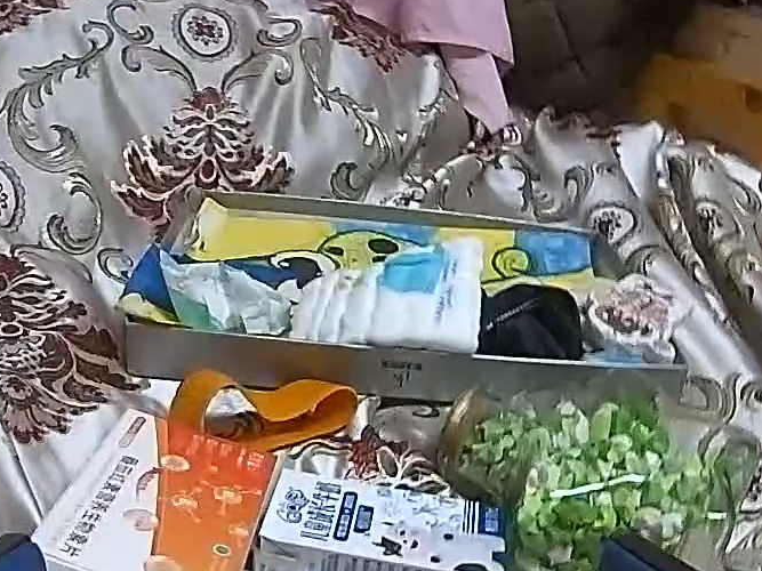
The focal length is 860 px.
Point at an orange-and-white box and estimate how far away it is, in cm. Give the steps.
Location: (150, 536)
Edge pixels: (60, 499), (244, 561)
Size in the image = sqrt((244 - 60)**2 + (561 - 499)**2) = 194 px
Actual size ~ 7.4 cm
Depth = focal length * actual size / size in the image = 860 * 7.4 / 194 = 32.8 cm
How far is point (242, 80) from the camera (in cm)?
74.9
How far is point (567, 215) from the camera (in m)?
0.79
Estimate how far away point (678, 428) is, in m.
0.43
